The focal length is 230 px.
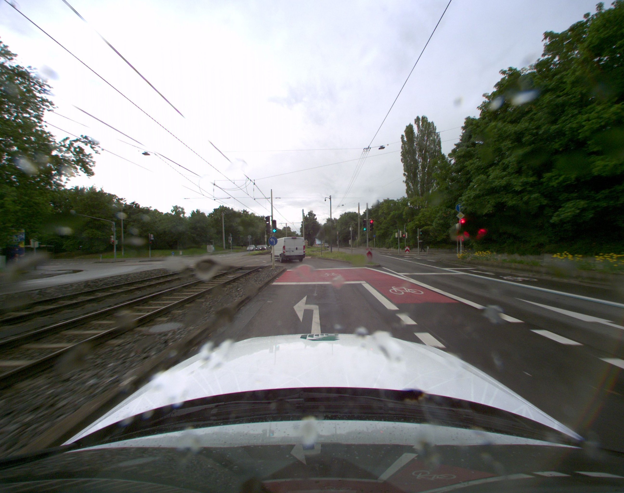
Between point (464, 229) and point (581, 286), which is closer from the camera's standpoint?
point (581, 286)

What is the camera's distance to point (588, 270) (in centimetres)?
865

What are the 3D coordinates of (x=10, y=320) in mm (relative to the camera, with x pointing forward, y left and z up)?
(5538, 7264, -1760)

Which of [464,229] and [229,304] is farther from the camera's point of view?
[464,229]

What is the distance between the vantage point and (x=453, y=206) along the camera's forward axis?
20.9m

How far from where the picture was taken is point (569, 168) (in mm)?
11160

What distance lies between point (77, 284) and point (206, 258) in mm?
22888

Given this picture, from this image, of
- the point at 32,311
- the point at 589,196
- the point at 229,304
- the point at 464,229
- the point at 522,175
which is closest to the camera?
the point at 229,304

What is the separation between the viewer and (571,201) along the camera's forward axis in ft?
35.0

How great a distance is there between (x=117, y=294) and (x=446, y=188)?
824 inches

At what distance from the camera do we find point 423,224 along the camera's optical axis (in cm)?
3712

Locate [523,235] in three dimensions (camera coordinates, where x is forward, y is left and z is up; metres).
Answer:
(15.23, -13.50, 0.64)

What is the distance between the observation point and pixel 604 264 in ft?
28.1

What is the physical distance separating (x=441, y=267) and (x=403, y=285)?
23.8 ft

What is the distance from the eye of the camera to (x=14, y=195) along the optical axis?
1393 centimetres

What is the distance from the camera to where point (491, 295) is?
22.0ft

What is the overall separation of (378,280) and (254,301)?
5427 millimetres

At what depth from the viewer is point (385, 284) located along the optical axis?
8.72 meters

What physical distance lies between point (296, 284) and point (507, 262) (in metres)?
11.4

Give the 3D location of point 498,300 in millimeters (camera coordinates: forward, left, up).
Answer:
(6111, -4758, -1430)

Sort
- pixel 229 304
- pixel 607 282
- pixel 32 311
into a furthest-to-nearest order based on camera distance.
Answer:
pixel 607 282, pixel 32 311, pixel 229 304

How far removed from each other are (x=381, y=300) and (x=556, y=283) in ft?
24.0
